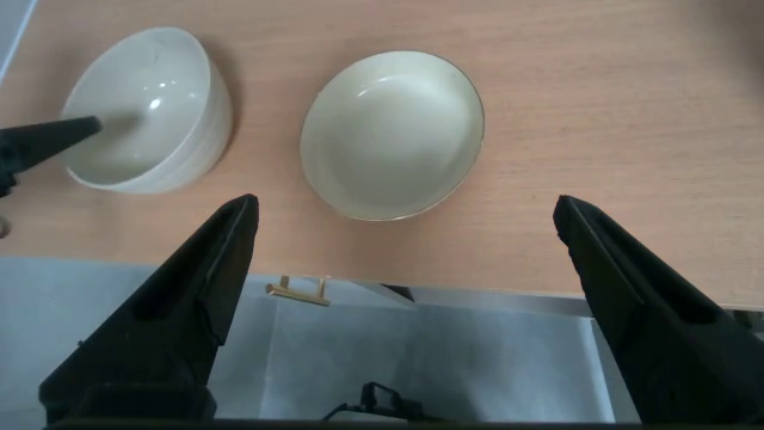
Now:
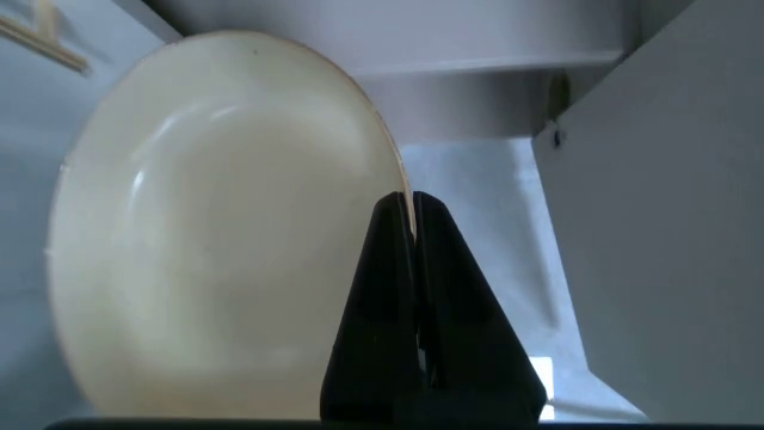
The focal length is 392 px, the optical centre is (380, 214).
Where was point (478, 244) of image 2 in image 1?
[570, 399]
